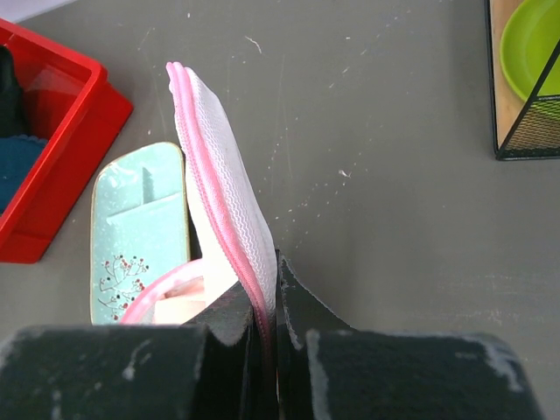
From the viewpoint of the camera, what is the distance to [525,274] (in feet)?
0.881

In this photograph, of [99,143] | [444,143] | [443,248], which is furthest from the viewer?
[99,143]

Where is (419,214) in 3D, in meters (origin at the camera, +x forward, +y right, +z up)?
(0.309, 0.126, -0.002)

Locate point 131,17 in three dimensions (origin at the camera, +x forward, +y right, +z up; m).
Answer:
(0.541, -0.237, 0.311)

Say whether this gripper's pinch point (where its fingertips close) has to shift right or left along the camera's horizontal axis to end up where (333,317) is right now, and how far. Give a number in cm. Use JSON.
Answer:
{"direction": "right", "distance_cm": 1.7}

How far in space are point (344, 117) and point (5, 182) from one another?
0.442 metres

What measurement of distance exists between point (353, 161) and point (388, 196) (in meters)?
0.051

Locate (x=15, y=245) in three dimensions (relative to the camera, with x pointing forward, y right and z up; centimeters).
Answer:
(42.1, -32.9, -4.0)

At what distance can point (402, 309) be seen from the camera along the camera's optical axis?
0.964 feet

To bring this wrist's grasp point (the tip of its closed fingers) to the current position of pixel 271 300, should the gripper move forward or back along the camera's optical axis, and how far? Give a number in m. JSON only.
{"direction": "back", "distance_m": 0.055}

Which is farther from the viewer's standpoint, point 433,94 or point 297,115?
point 297,115

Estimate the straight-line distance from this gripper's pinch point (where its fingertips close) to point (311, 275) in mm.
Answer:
188

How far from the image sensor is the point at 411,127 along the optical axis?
33.3 centimetres

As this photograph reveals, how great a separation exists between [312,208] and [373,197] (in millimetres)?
60

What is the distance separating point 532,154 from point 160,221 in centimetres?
37.4

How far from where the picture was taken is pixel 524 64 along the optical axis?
0.919 feet

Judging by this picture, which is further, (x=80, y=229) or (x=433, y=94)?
(x=80, y=229)

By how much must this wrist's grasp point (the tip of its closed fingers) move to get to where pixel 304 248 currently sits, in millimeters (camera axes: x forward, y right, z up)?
(190, 28, -15)

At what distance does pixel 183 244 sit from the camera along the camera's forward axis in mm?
364

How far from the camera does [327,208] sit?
34.2cm

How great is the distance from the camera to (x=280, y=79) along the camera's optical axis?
404mm

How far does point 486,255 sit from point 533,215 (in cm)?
4.9

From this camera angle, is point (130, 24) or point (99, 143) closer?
point (99, 143)

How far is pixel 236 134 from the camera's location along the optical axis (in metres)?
0.406

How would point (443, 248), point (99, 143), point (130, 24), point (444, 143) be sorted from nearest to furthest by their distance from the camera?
point (443, 248)
point (444, 143)
point (99, 143)
point (130, 24)

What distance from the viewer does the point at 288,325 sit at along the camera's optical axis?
0.247ft
